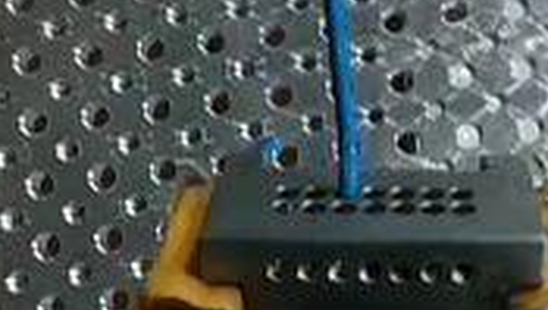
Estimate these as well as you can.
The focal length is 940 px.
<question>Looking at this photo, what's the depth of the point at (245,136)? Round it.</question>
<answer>Looks like 0.32 metres.</answer>
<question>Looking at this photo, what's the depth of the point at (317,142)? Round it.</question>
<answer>Looks like 0.32 metres.</answer>
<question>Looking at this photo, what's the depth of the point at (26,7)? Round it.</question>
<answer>Looks like 0.34 metres.</answer>
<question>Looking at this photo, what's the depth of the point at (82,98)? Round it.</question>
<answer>Looks like 0.33 metres.</answer>
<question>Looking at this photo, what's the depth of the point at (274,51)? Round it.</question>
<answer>Looks like 0.32 metres.</answer>
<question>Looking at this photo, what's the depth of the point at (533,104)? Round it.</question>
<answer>Looks like 0.31 metres.</answer>
